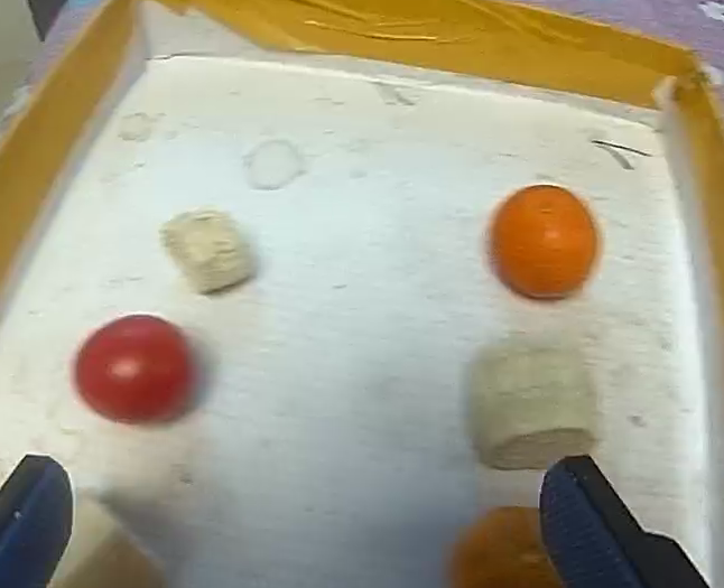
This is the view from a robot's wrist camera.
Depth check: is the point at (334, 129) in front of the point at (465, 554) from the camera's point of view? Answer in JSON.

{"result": false}

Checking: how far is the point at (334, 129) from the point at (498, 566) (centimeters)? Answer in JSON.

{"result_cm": 16.8}

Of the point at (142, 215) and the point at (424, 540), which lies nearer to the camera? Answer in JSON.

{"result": "point at (424, 540)"}

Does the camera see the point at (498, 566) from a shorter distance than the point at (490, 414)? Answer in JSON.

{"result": true}

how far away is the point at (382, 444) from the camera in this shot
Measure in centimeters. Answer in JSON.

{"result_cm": 18.4}

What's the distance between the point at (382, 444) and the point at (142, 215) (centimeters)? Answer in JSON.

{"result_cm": 11.1}

